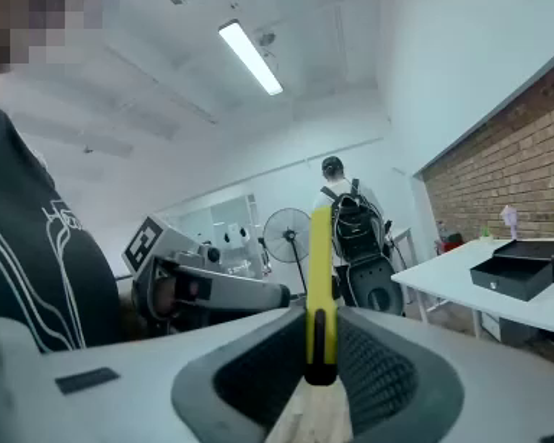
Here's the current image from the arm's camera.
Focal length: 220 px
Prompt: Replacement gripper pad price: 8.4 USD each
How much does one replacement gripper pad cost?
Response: 8.4 USD

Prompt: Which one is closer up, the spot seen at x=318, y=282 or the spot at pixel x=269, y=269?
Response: spot seen at x=318, y=282

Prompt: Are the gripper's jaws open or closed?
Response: The gripper looks closed or nearly closed, with its jaws together around a yellow and black object.

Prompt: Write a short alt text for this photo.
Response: A tilted gripper-camera view of a bright white room shows a yellow and black object in front, a robot arm, a fan and a person wearing a backpack.

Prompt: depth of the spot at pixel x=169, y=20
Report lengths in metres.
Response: 1.57

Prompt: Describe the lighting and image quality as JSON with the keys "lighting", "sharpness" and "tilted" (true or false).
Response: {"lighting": "bright indoor", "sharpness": "somewhat soft", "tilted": true}

